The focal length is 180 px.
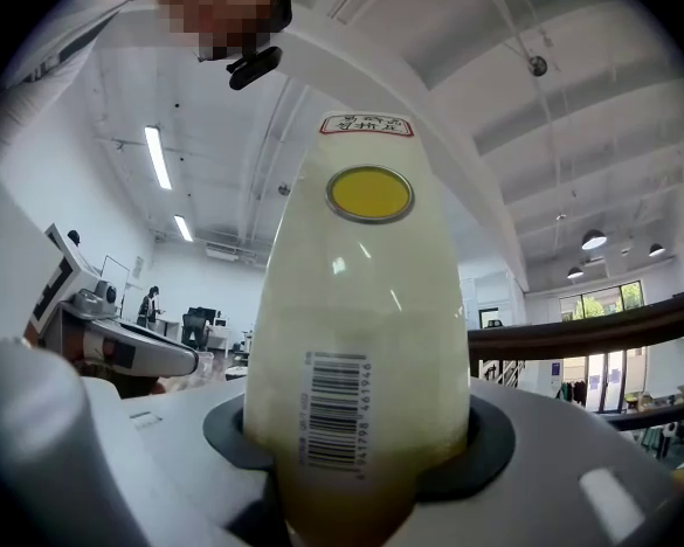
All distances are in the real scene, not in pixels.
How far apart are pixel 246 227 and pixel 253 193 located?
4.351 feet

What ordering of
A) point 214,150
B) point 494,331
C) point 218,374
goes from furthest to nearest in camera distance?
point 218,374, point 214,150, point 494,331

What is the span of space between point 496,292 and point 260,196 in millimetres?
6465

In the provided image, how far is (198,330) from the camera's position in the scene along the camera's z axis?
3199 mm

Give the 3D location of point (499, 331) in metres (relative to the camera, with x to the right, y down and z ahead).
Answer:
(0.367, 0.135, 0.312)

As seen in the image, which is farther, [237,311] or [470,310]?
[237,311]

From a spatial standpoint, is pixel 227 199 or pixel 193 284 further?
pixel 193 284

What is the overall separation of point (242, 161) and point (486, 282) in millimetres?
6192

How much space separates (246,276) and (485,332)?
19.651 ft

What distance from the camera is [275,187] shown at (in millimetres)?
3169

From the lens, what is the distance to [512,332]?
28.7cm

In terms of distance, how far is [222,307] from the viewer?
478.7 cm

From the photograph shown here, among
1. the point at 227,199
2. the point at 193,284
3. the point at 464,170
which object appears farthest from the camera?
the point at 193,284

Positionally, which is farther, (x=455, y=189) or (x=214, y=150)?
(x=214, y=150)

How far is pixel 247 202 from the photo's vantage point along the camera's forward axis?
10.858 feet

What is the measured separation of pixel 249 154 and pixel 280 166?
1.896 feet

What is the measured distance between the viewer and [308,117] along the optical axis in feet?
6.201

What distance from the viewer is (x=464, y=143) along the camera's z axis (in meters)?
1.959

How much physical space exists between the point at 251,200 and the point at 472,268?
5.460 m

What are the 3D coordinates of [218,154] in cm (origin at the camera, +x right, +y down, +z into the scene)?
(-205.1, -193.9, 227.6)

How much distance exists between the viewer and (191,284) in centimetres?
449.0

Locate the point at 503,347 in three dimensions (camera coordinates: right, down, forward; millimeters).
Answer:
(357, 166, 286)

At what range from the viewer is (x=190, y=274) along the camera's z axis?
14.841 ft
